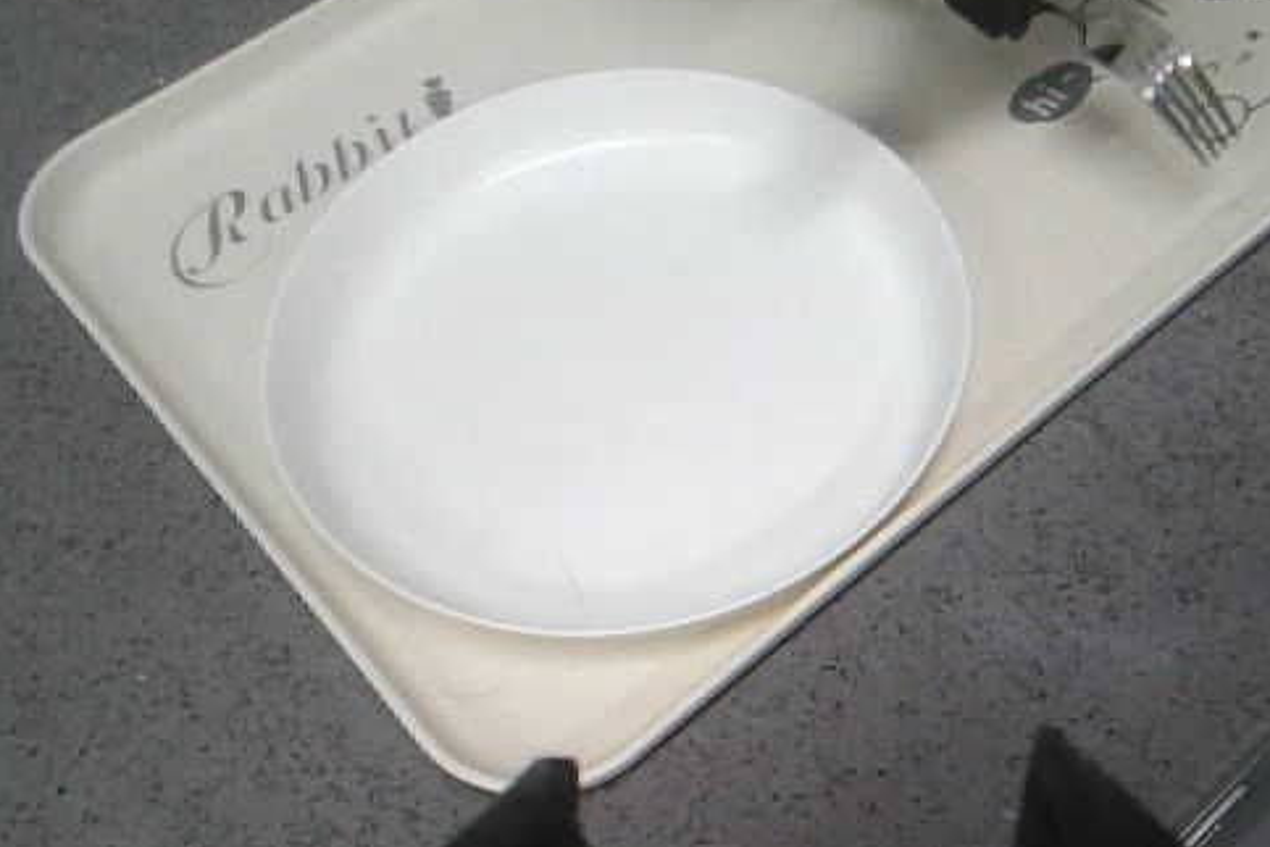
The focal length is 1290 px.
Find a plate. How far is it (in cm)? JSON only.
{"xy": [619, 348], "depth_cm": 35.3}
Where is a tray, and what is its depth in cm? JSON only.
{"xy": [1092, 224], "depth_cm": 36.9}
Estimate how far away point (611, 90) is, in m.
0.381
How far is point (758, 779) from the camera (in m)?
0.297
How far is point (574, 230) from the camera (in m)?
0.374
